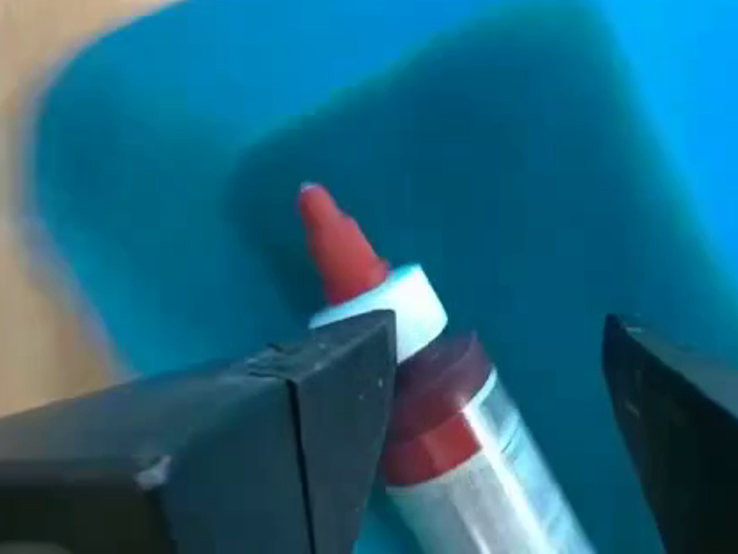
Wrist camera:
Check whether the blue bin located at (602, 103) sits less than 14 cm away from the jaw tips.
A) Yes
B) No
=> A
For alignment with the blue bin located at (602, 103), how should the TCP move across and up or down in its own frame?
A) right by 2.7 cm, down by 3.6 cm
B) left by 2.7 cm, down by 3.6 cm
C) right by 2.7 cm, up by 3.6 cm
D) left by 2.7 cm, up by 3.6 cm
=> C
